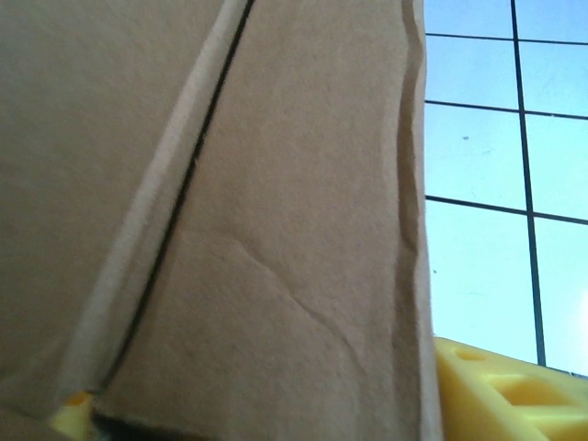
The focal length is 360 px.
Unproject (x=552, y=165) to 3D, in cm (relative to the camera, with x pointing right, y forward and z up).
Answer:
(18.5, 25.6, 4.0)

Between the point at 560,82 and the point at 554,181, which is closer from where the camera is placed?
the point at 554,181

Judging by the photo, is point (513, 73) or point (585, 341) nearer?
point (585, 341)

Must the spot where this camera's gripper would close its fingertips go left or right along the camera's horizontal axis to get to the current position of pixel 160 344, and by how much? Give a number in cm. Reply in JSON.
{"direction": "left", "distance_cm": 2.4}

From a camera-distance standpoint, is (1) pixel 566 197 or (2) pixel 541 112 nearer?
(1) pixel 566 197

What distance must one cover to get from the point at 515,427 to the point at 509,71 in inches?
13.52

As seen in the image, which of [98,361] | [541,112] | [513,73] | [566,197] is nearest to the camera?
[98,361]

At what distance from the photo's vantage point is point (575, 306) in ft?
0.666

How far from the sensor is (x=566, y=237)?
0.226 m

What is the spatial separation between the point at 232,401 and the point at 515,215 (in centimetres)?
23.9

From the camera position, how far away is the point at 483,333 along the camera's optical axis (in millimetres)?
200

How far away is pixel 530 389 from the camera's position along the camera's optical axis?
0.070m

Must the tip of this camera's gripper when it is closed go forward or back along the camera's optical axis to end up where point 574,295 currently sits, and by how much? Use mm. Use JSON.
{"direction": "forward", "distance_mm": 113}

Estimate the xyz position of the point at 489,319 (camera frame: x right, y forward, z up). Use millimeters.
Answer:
(111, 204, -55)

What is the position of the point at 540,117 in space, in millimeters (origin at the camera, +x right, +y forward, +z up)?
(195, 282, 83)

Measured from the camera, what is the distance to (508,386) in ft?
0.233

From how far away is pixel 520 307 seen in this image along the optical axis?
20.6 cm

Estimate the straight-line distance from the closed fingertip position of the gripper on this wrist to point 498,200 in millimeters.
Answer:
211

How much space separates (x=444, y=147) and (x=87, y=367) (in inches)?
10.74

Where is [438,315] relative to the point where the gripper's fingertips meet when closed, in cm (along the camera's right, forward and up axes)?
(8.3, 11.4, -1.9)

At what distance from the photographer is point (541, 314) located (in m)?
0.203

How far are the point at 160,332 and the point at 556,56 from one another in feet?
1.306

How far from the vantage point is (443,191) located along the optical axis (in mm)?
254

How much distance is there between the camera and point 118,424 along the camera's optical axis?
61 millimetres

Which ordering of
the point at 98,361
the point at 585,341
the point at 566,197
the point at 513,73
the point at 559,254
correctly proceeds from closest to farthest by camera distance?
the point at 98,361, the point at 585,341, the point at 559,254, the point at 566,197, the point at 513,73

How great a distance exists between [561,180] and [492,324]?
12.3 cm

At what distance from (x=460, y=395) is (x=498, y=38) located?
380 millimetres
